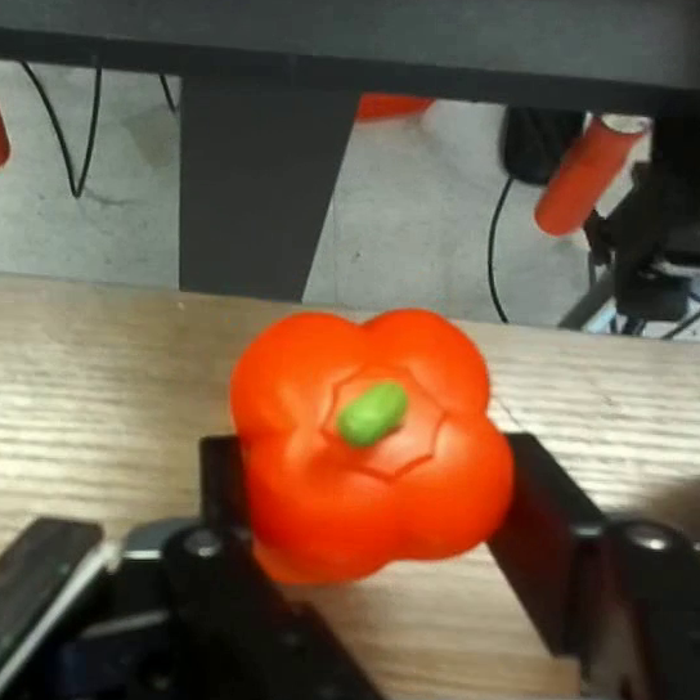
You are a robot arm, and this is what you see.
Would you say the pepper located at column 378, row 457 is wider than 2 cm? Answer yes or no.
yes
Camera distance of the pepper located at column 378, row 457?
About 15.0 cm.
